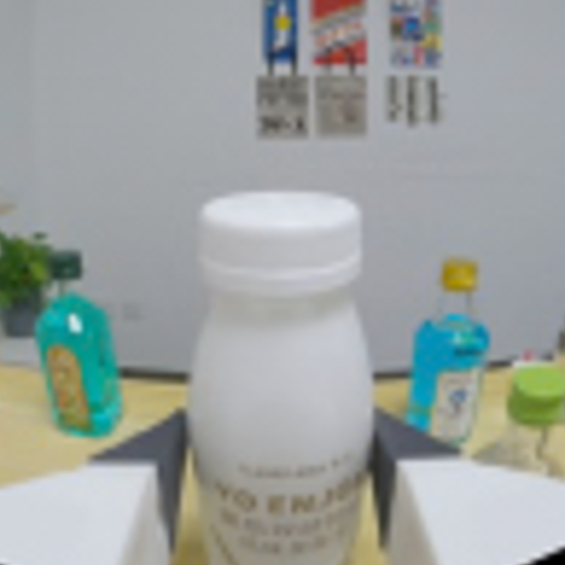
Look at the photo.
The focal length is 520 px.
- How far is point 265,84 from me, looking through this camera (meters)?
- 1.789 meters or so.
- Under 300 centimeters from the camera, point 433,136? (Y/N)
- Y
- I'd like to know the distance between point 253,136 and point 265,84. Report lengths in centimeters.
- Around 20.4 centimeters, point to point.
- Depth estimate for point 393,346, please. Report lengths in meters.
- I'd say 2.173 meters.
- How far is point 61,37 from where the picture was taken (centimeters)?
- Around 170.8 centimeters.
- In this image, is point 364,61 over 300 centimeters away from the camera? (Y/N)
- N
